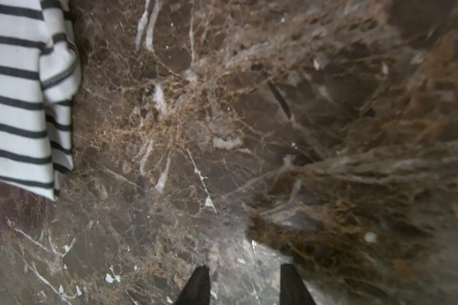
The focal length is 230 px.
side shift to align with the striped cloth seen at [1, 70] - left by 15.4 centimetres
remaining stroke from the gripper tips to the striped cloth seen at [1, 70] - 9.0 centimetres
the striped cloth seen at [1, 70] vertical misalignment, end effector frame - up by 6.4 centimetres
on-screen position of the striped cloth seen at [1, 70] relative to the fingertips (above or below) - above
